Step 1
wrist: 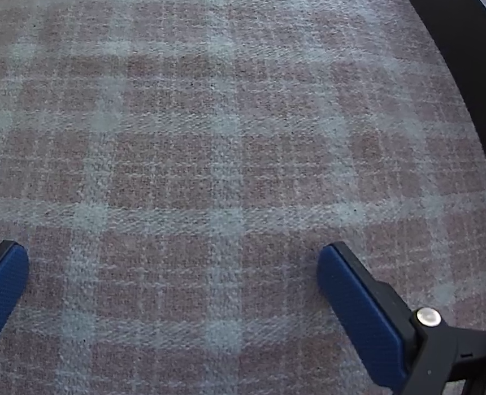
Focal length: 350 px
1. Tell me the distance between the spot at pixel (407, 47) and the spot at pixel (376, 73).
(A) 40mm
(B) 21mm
(A)
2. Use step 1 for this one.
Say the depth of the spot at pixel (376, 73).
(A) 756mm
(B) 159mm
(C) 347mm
(B)
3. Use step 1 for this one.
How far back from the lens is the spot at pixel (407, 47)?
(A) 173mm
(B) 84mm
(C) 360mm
(A)
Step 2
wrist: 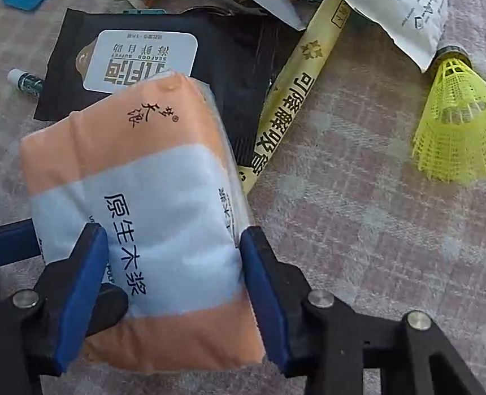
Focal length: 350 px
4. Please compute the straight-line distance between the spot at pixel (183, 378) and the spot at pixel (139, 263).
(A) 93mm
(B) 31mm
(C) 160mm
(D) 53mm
(A)
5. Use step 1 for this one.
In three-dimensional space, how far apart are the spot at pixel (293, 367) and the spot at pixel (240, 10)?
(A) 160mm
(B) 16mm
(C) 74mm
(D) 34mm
(A)
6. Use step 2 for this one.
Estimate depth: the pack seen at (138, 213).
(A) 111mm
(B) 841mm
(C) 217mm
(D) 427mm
(A)
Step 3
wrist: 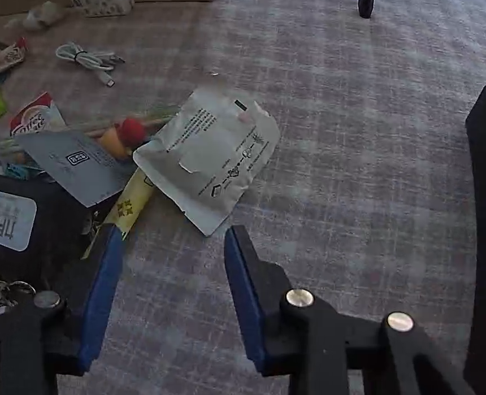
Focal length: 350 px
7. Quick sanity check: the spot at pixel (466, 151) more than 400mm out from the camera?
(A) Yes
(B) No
(B)
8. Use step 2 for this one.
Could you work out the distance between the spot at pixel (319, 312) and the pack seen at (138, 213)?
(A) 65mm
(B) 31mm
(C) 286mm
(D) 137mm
(A)
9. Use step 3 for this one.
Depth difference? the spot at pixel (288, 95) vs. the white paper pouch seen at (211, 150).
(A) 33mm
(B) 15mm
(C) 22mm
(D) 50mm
(D)
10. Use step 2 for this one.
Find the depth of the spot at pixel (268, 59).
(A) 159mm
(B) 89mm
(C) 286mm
(A)
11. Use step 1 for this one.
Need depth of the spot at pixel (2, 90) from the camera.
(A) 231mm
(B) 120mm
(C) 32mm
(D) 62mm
(B)
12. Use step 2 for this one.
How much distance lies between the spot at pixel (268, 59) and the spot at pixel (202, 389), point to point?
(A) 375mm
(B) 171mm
(B)
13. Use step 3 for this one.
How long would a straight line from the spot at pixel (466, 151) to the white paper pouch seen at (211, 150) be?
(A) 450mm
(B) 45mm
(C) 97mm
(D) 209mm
(D)
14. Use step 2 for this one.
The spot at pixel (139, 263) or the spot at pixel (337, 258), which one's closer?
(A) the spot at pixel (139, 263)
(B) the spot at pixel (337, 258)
(A)
